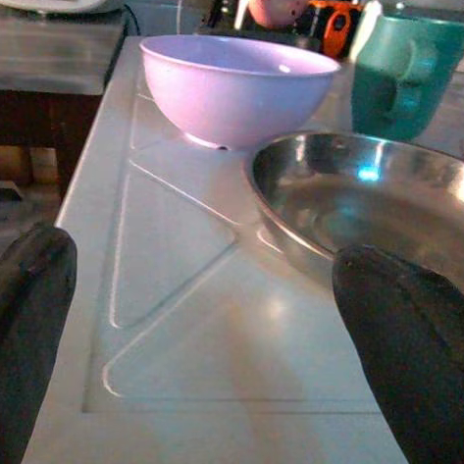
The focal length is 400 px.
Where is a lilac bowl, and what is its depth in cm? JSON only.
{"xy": [236, 93], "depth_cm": 23.4}
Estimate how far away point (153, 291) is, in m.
0.162
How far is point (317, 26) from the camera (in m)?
0.620
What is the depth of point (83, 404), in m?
0.119
